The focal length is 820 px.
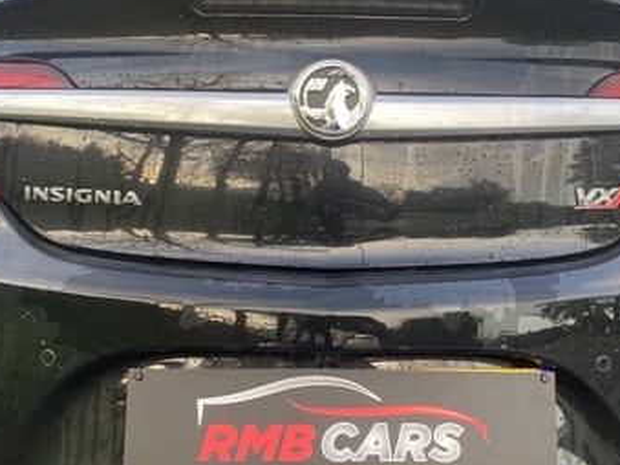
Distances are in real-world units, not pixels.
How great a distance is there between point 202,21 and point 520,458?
0.91 metres

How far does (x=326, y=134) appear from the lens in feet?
4.44

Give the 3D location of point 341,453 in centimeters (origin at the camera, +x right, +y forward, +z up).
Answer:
(5, 133, -36)

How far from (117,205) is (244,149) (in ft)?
0.77

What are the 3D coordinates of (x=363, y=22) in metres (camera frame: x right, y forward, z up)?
(0.09, 1.41, 0.36)

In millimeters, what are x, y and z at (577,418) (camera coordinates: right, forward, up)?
(448, 1348, -311)

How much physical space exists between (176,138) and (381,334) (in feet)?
1.54

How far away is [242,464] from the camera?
134 centimetres

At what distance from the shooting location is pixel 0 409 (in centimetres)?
137

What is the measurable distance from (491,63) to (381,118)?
213 millimetres

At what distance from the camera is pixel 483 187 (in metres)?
1.38

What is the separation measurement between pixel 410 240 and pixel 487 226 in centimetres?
13

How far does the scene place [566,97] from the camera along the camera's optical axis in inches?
54.0

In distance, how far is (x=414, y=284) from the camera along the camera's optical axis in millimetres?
1340

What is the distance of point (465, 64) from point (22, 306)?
0.84 m

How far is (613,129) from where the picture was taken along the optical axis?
1.38 meters

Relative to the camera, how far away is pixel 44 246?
4.63 feet

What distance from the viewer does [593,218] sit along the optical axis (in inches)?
54.8
